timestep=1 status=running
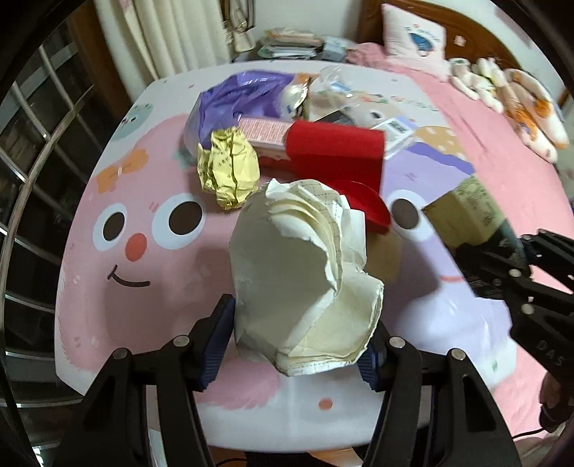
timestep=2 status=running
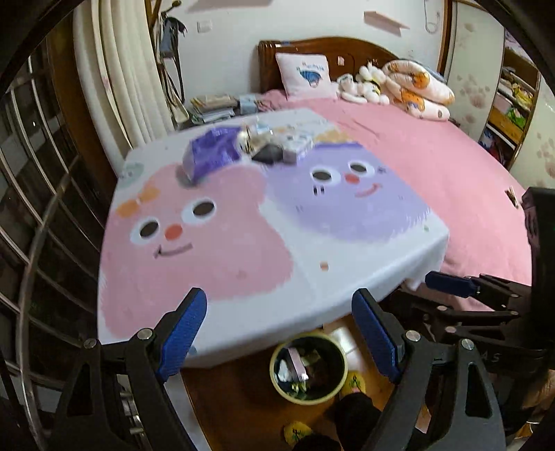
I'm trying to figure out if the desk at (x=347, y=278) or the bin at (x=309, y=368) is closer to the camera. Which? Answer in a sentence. Between the desk at (x=347, y=278) and the bin at (x=309, y=368), the lens is nearest to the desk.
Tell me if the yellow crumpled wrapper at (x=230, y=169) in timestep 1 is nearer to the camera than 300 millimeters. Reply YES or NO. YES.
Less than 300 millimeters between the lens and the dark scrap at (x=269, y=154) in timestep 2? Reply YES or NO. NO.
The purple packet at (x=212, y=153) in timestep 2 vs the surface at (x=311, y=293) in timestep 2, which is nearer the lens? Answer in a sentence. Of the purple packet at (x=212, y=153) in timestep 2 and the surface at (x=311, y=293) in timestep 2, the one in front from the camera's view is the surface at (x=311, y=293) in timestep 2.
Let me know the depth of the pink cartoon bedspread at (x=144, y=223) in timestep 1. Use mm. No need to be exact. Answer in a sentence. The pink cartoon bedspread at (x=144, y=223) in timestep 1 has a depth from the camera of 220 millimeters.
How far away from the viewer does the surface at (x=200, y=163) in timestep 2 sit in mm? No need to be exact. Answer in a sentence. From where the picture was taken, the surface at (x=200, y=163) in timestep 2 is about 386 millimeters away.
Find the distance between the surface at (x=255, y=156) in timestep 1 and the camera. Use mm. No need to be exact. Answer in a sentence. The distance between the lens and the surface at (x=255, y=156) in timestep 1 is 195 millimeters.
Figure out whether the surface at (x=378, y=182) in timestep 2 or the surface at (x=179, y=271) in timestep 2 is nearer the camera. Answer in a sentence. Measured from the camera, the closer of the surface at (x=179, y=271) in timestep 2 and the surface at (x=378, y=182) in timestep 2 is the surface at (x=179, y=271) in timestep 2.
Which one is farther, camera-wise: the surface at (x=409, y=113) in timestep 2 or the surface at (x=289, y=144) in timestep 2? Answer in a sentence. Comparing the surface at (x=409, y=113) in timestep 2 with the surface at (x=289, y=144) in timestep 2, the object at greater depth is the surface at (x=409, y=113) in timestep 2.
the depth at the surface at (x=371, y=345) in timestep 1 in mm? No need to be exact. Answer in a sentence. The distance from the camera to the surface at (x=371, y=345) in timestep 1 comes out to 70 millimeters.
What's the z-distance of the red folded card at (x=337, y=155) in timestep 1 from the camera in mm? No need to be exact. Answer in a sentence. The depth of the red folded card at (x=337, y=155) in timestep 1 is 179 millimeters.
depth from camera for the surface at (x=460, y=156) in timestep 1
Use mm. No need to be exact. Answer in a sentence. Looking through the camera, the surface at (x=460, y=156) in timestep 1 is about 271 millimeters away.
